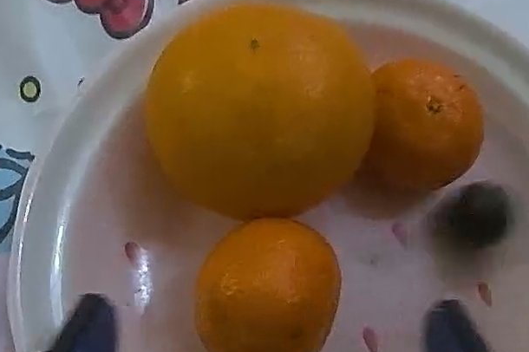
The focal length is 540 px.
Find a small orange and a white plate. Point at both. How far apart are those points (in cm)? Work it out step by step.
Small orange: pixel (268, 300), depth ~ 12.4 cm
White plate: pixel (58, 168), depth ~ 14.7 cm
Offset across the image ~ 6.8 cm
Depth offset = 14.7 - 12.4 = 2.3 cm
Straight-line distance = sqrt(offset across the image**2 + depth offset**2) = sqrt(6.8**2 + 2.3**2) = 7.2 cm
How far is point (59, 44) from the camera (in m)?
0.176
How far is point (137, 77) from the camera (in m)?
0.159
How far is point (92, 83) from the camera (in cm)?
15.4
